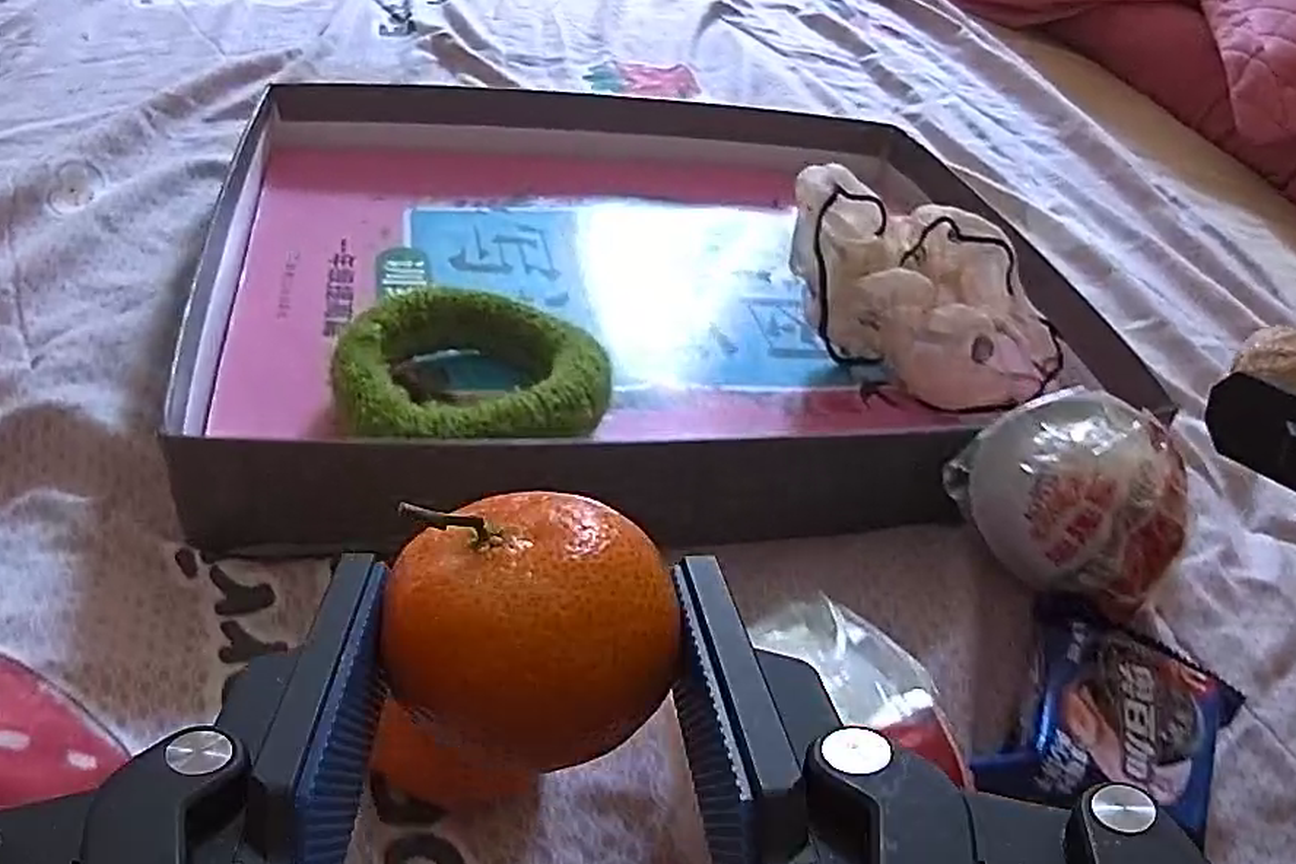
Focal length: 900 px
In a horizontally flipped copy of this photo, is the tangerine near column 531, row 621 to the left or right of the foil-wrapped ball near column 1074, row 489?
right

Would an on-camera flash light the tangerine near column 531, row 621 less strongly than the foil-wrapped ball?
no

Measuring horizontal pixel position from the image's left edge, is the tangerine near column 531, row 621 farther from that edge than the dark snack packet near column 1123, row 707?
no

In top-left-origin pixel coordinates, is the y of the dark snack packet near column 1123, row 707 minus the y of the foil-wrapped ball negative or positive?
positive

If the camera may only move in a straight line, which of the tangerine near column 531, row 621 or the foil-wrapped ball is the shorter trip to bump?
the tangerine

